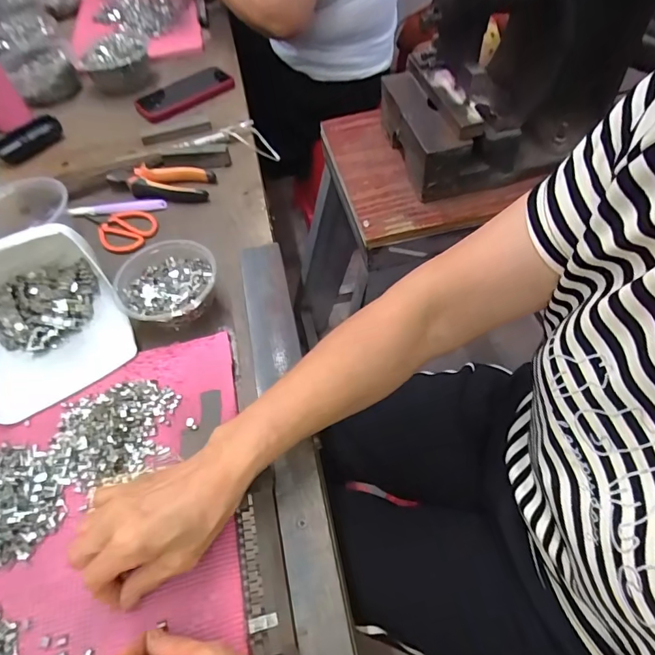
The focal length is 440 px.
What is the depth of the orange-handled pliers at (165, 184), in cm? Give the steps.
Edge pixels: (127, 177), (216, 183)
Actual size across the line of sight ≈ 12.7 cm
Size in the image = √((216 − 127)² + (183 − 177)²) = 89 px
Distance = focal length × actual size ÷ size in the image = 440 × 12.7 ÷ 89 = 62.8 cm
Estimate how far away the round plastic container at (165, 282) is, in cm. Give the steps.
Edge pixels: (113, 282), (216, 282)
Actual size across the line of sight ≈ 11.3 cm
Size in the image = 216 − 113 = 103 px
Distance = focal length × actual size ÷ size in the image = 440 × 11.3 ÷ 103 = 48.3 cm
